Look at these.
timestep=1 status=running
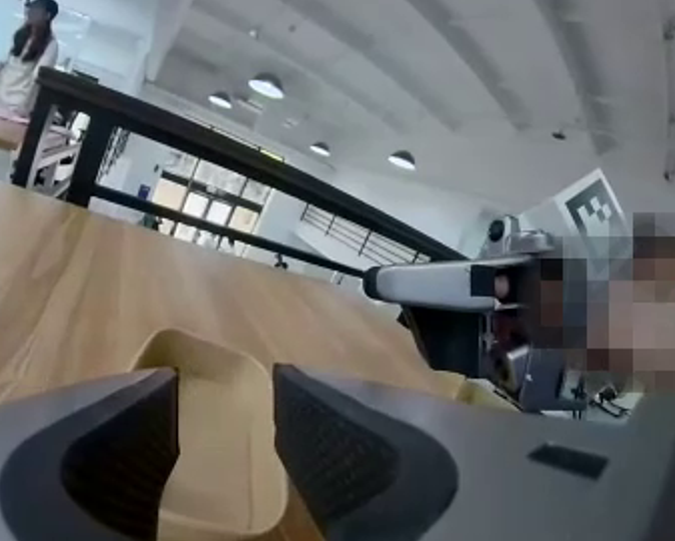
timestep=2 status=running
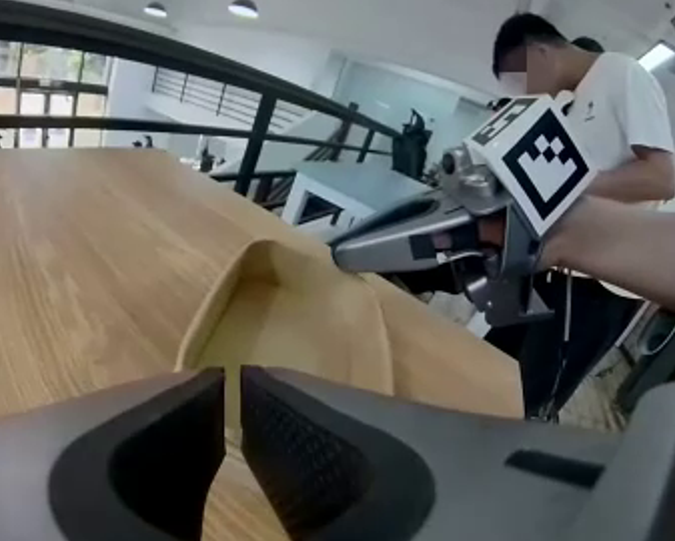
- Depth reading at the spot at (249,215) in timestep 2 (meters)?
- 0.48 m
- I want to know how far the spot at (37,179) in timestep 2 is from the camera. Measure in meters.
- 0.27 m
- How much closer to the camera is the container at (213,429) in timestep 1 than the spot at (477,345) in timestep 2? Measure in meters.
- 0.20 m
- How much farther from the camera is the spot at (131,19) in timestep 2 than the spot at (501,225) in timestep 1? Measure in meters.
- 4.06 m
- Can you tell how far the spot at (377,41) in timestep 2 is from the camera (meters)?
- 4.63 m
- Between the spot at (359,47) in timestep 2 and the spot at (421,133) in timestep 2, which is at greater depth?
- the spot at (359,47) in timestep 2
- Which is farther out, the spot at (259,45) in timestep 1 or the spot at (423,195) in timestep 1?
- the spot at (423,195) in timestep 1
